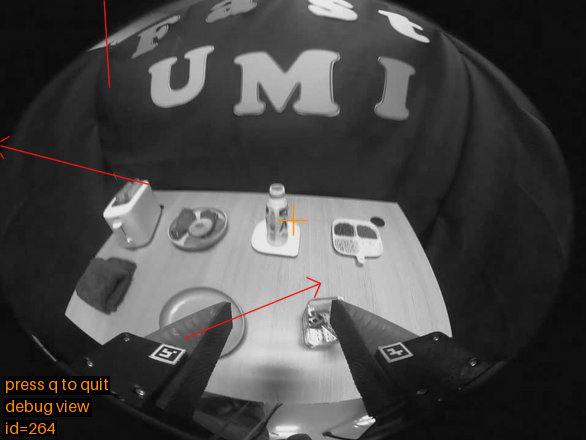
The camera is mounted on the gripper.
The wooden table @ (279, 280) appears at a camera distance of 18.6in.
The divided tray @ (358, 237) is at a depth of 22.7in.
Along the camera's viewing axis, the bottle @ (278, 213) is 18.7in out.
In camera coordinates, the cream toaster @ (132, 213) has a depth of 18.2in.
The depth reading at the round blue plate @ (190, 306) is 15.0in.
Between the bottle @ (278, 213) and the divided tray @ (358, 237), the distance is 10.3in.
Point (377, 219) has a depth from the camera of 26.8in.
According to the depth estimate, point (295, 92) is 19.2in from the camera.
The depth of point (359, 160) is 25.0in.
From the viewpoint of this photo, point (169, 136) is 24.4in away.
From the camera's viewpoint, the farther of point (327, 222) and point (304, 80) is point (327, 222).
